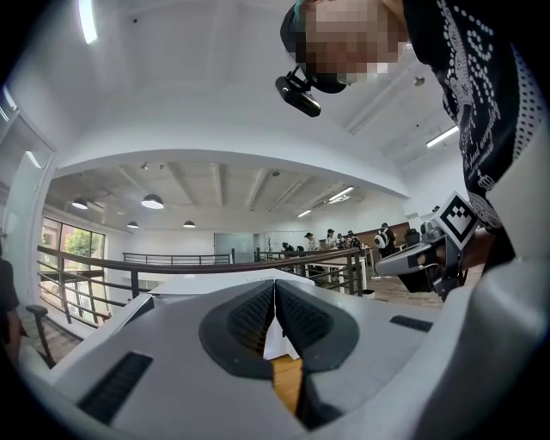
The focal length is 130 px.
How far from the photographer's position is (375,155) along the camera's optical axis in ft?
8.290

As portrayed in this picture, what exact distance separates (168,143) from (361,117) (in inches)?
125.97

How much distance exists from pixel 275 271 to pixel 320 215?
5.134 meters

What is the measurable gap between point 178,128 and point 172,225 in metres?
4.370

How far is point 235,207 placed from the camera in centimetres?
552.4

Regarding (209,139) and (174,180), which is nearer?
(209,139)

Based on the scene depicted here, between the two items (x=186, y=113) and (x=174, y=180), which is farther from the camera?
(x=174, y=180)

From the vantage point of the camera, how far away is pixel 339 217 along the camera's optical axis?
4.901 m

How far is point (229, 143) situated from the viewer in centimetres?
128.9

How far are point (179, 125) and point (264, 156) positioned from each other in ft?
3.708

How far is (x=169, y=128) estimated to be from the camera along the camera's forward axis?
1.098m

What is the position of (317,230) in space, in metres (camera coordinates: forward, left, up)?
(5.130, -1.737, -0.467)

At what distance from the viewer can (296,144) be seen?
1.640 m

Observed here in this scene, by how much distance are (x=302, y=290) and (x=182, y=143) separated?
5.439ft

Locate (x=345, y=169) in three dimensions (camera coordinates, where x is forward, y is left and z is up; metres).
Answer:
(1.879, -1.130, 0.797)

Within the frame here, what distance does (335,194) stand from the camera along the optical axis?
4.619 m

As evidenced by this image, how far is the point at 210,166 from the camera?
3.378 meters

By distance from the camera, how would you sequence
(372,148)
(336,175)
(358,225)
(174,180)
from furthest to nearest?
(358,225) → (174,180) → (372,148) → (336,175)

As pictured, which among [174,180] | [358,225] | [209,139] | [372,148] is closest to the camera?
[209,139]

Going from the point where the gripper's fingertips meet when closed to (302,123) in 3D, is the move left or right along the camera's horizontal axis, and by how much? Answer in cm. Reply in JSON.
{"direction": "right", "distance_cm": 45.6}

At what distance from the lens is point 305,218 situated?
542.8 cm

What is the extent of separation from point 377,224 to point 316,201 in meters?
2.424

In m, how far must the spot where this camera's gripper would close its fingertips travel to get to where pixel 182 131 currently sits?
1.811

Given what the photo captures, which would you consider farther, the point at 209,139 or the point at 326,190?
the point at 326,190

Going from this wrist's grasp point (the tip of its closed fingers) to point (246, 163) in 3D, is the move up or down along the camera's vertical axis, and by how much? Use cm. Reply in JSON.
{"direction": "up", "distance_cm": 71.2}

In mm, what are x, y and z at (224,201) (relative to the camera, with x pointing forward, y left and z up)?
(5223, 2079, 741)

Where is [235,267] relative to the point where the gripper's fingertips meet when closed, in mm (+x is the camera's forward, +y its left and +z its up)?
(949, 348, -364)
